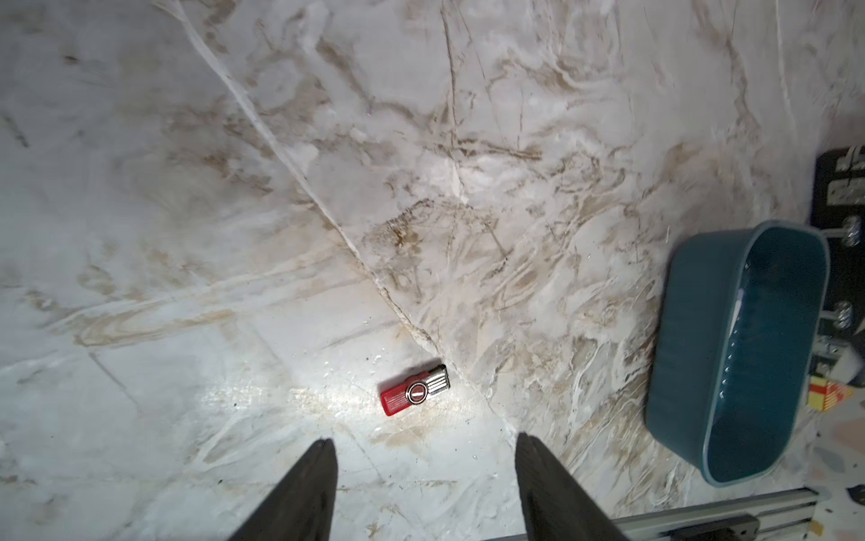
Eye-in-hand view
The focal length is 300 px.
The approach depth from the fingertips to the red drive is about 4.3 in.
